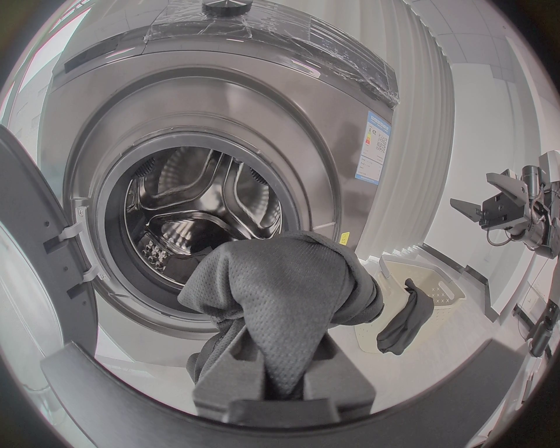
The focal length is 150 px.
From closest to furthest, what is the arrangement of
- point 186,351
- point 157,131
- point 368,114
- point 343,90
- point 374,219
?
point 157,131 < point 343,90 < point 368,114 < point 186,351 < point 374,219

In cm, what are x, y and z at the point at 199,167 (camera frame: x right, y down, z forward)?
(-23.3, -16.3, 39.4)

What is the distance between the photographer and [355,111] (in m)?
0.17

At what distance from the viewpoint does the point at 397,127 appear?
697 mm

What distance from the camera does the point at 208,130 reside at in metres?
0.14

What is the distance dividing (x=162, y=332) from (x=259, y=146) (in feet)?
1.32

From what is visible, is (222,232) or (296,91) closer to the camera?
(296,91)

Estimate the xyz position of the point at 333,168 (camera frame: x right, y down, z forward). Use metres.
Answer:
(0.076, -0.078, 0.199)

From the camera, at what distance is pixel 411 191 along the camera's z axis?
3.323 feet

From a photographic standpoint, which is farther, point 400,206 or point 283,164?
point 400,206

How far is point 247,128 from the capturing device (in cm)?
15.3

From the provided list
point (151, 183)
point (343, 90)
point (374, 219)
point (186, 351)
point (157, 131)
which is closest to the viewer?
point (157, 131)

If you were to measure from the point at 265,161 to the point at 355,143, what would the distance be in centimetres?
13.4

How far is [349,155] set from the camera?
196 mm

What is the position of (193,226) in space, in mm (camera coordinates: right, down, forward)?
(-287, 9, 465)

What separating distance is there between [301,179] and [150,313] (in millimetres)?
363

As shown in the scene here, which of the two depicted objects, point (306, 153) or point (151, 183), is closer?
point (306, 153)

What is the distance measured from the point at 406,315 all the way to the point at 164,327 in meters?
0.61

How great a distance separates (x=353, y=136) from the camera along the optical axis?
0.18 metres

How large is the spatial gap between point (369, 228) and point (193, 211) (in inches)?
41.86

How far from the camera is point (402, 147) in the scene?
2.571 feet

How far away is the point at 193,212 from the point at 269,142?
0.38 m

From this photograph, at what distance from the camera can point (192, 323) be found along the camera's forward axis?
0.25 metres
